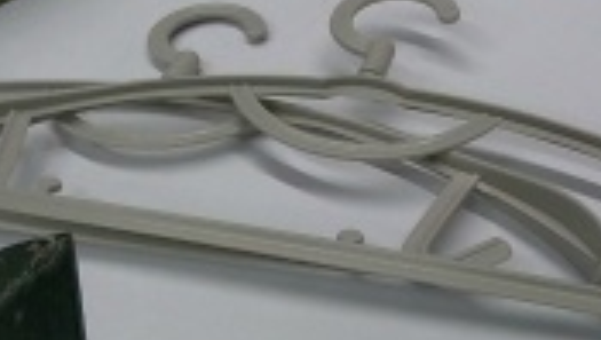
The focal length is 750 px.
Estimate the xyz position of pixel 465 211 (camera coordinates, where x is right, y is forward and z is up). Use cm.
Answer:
(6.7, 29.8, -1.7)

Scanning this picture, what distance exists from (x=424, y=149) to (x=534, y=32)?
133 millimetres

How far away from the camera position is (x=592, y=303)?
24.4 cm

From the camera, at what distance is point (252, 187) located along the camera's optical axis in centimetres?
32.5

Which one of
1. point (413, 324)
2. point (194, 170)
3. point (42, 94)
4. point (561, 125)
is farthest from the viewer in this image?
point (42, 94)

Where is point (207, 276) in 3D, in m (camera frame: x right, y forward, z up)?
(-0.035, 0.289, -0.041)

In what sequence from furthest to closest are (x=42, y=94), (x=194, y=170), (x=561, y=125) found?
(x=42, y=94) → (x=194, y=170) → (x=561, y=125)

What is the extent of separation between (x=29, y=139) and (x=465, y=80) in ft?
0.699

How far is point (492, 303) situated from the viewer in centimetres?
26.4

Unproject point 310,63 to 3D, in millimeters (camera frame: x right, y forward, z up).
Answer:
(6, 395, 55)

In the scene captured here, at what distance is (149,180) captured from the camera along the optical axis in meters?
0.337

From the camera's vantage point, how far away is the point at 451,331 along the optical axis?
25.6 cm

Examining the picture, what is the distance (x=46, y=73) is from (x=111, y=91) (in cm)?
6.4

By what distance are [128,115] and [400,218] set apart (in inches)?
5.95

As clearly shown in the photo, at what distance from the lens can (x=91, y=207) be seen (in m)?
0.302

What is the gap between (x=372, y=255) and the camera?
0.270 m

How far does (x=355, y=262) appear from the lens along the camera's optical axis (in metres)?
0.271

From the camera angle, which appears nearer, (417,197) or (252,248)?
(252,248)

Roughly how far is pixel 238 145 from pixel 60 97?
0.301ft

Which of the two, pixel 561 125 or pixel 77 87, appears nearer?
pixel 561 125

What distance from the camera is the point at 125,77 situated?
0.404 meters

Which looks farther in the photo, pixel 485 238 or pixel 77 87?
pixel 77 87

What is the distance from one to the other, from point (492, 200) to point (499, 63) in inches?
4.36
